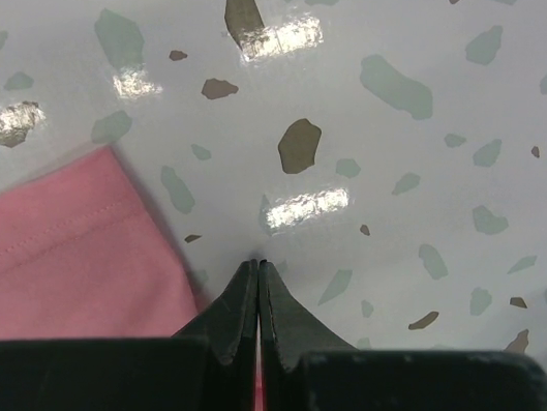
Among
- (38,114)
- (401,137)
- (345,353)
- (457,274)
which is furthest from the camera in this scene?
(457,274)

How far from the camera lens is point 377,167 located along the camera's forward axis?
0.489ft

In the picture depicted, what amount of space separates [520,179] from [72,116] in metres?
0.165

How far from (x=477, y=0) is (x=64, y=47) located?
0.132 metres

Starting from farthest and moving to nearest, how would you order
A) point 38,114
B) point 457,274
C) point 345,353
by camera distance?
point 457,274, point 38,114, point 345,353

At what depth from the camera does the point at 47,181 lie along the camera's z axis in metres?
0.129

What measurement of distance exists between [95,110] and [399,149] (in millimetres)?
104

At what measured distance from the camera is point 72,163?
129 mm

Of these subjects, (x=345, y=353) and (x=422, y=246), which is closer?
(x=345, y=353)

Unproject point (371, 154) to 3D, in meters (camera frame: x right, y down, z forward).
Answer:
(0.035, -0.018, 0.147)

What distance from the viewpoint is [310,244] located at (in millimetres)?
154

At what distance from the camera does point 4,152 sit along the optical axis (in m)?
0.124

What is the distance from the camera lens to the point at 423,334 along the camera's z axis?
0.582 feet

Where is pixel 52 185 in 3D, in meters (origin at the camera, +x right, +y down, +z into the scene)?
(-0.072, -0.006, 0.130)

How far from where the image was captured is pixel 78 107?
0.408 feet

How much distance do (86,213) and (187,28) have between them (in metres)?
0.068

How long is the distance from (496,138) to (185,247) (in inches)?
4.82

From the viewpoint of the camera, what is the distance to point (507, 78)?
0.148 metres

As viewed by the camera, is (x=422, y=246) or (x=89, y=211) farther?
(x=422, y=246)

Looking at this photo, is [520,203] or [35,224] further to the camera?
[520,203]

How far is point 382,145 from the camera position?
0.147m

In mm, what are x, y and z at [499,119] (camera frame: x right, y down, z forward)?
(83, -32, 153)

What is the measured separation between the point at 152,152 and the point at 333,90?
2.49 inches
